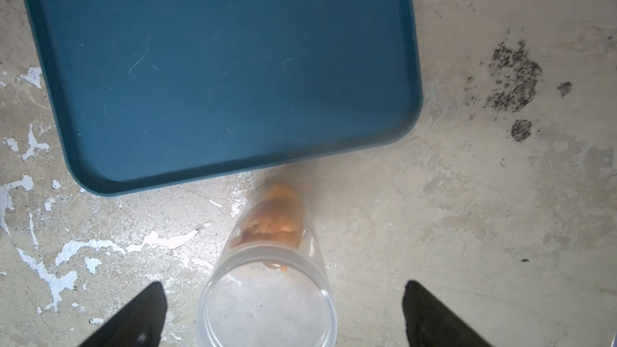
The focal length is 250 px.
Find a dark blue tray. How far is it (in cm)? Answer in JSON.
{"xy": [226, 54], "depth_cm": 21.1}
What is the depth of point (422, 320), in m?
0.08
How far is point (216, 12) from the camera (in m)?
0.21
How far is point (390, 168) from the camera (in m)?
0.22
